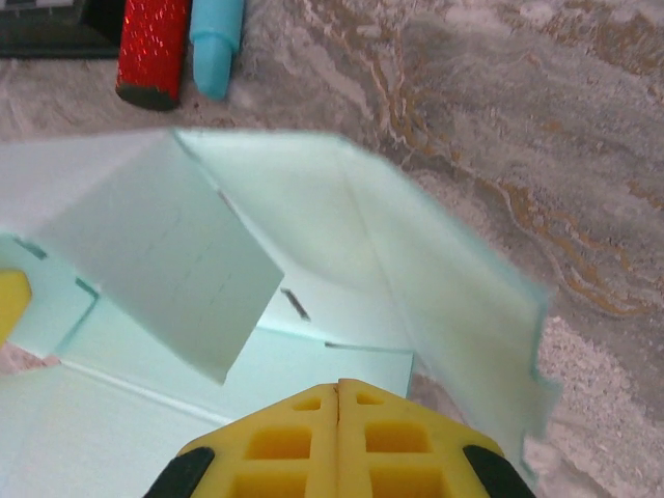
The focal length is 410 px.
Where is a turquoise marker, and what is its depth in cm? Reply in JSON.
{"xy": [215, 30], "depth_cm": 25.7}
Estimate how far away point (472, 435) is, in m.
0.066
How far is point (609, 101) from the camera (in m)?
0.198
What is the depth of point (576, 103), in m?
0.203
